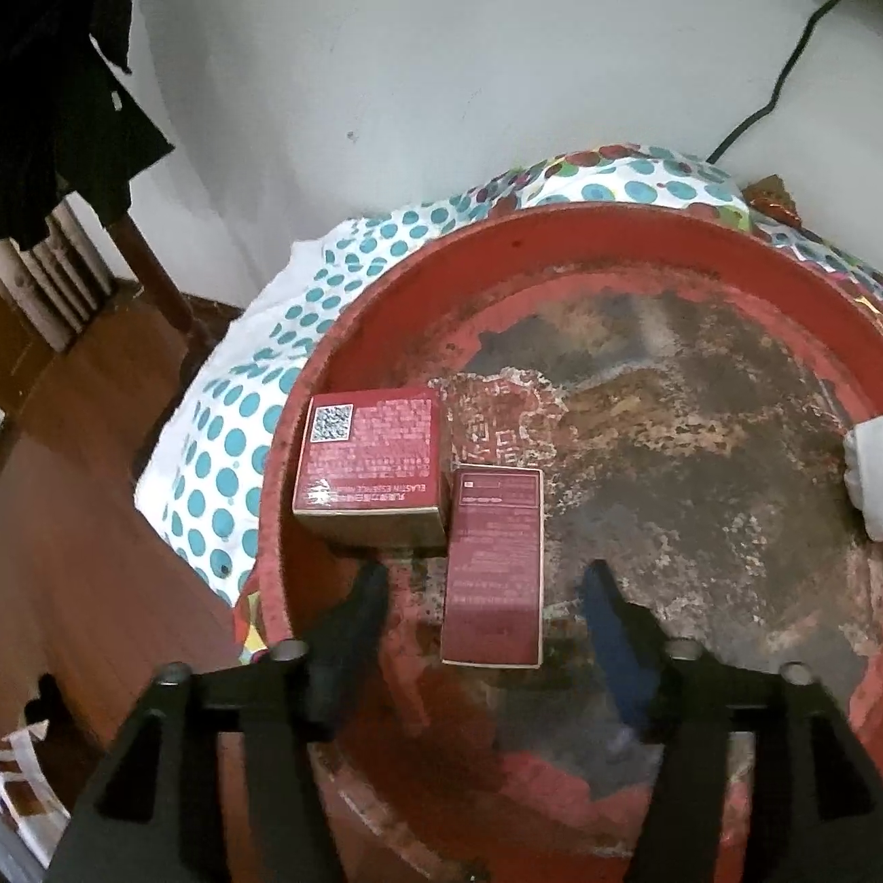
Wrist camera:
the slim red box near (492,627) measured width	2.7 cm
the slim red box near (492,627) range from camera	11.0 cm
